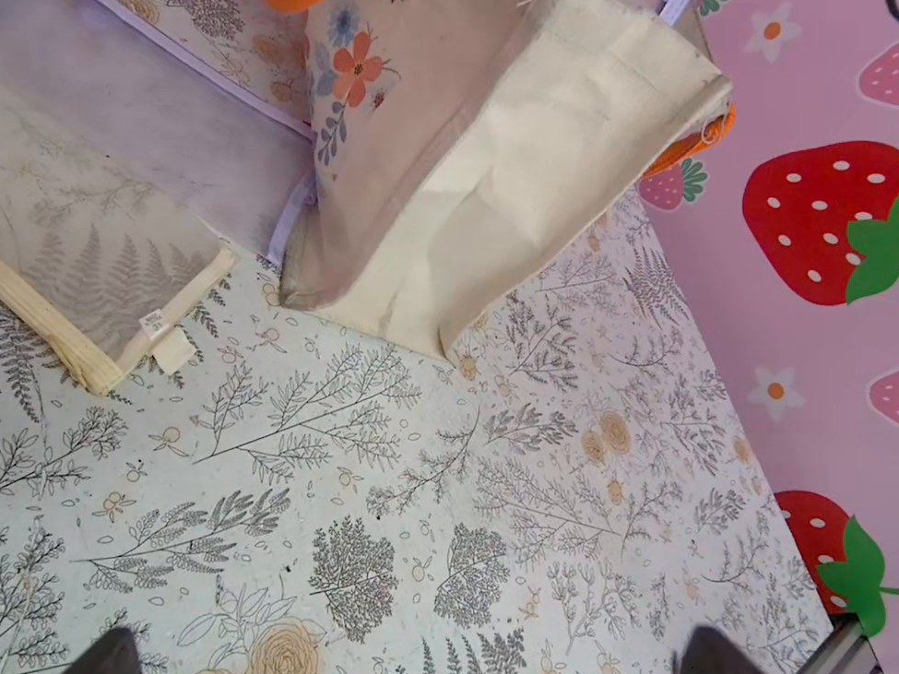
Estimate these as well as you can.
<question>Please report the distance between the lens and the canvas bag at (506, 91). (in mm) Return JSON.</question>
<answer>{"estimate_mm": 309}</answer>
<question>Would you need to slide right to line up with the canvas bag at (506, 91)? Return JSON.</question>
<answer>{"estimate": true}</answer>
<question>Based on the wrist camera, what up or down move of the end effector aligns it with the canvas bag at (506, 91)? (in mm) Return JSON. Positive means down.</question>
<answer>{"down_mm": -35}</answer>
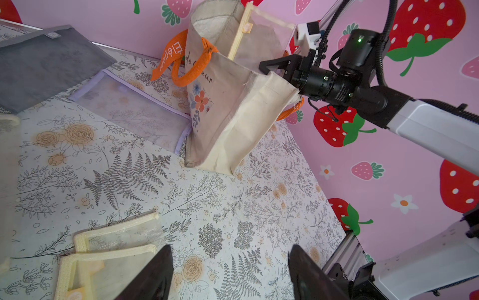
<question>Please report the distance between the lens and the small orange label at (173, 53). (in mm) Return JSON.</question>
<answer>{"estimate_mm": 375}</answer>
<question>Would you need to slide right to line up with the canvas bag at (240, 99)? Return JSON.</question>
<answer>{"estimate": true}</answer>
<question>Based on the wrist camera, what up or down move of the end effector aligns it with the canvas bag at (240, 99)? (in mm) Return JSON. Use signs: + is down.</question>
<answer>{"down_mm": -39}</answer>
